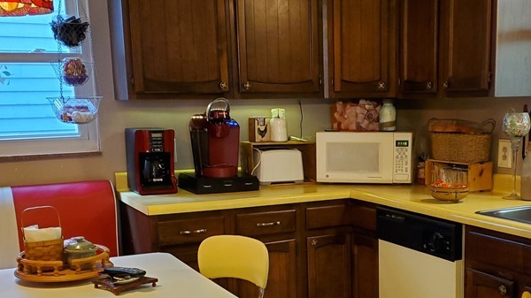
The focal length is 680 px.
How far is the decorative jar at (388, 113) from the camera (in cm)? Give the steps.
Edges: (387, 100), (387, 131)
Physical size ≈ 18.1 cm
Size in the image = 131 − 100 = 31 px
Distance from the camera = focal length × physical size / size in the image = 680 × 18.1 / 31 = 397.0 cm
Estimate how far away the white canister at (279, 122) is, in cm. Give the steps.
Edges: (278, 107), (280, 142)
Physical size ≈ 19.5 cm
Size in the image = √((280 − 278)² + (142 − 107)²) = 35 px
Distance from the camera = focal length × physical size / size in the image = 680 × 19.5 / 35 = 378.9 cm
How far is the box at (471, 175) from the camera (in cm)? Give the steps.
Edges: (424, 174), (493, 177)
Physical size ≈ 36.3 cm
Size in the image = √((493 − 424)² + (177 − 174)²) = 69 px
Distance from the camera = focal length × physical size / size in the image = 680 × 36.3 / 69 = 357.7 cm
